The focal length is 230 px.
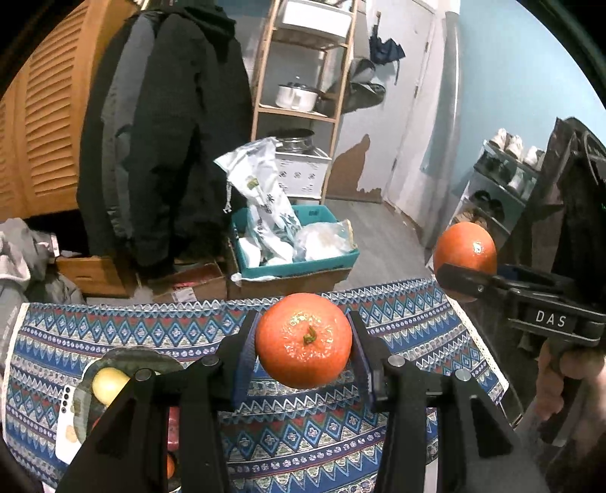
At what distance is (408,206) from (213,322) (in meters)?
1.85

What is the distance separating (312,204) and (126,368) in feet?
2.62

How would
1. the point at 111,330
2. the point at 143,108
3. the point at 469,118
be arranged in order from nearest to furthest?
the point at 111,330 → the point at 143,108 → the point at 469,118

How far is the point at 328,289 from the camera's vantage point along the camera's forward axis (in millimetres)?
744

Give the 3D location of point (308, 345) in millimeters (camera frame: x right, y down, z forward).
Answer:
(3, 35, 86)

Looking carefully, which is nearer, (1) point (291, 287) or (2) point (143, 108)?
(2) point (143, 108)

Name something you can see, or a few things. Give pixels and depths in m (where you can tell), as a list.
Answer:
- hanging black coat (167,152): 0.422 m
- dark plate (114,360): 0.263 m
- shoe rack (500,182)
- white phone (66,421)
- patterned tablecloth (379,440): 0.273 m
- wooden shelf (299,114): 0.685 m

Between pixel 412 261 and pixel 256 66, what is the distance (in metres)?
1.40

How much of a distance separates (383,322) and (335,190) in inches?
59.45

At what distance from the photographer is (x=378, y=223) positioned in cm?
169.0

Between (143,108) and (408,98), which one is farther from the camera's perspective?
(408,98)

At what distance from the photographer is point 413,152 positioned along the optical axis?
161.1cm

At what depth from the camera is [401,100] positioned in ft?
4.59

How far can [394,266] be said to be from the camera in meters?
1.30

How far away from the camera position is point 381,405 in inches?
2.38

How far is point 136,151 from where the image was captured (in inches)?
15.04

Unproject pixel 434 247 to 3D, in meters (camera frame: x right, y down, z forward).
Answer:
(0.955, -0.062, 1.480)

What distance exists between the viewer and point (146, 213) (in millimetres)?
462
